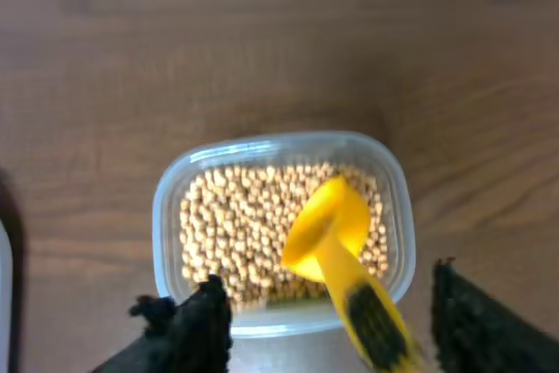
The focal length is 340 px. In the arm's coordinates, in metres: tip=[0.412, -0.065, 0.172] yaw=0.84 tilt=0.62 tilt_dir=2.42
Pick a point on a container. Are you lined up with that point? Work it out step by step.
Container: at (303, 316)
Where the gripper would land if lowered straight down: (322, 269)
Offset right in the image ≈ -0.011 m
Offset up in the image ≈ -0.024 m
Image right, in the arm's axes = (cos(yaw), sin(yaw)) = (cos(0.84), sin(0.84)) = (0.667, 0.745)
Image up, in the arm's axes = (-sin(yaw), cos(yaw)) = (-0.745, 0.667)
Move = offset right × image right + offset up × image up = -0.011 × (0.667, 0.745) + (-0.024) × (-0.745, 0.667) = (0.011, -0.024) m
New position = tip + move = (0.412, -0.065) + (0.011, -0.024) = (0.423, -0.089) m
Distance to move = √(0.011² + (-0.024)²) = 0.026 m
Lined up (within 0.02 m)? 0.026 ≥ 0.02, so no
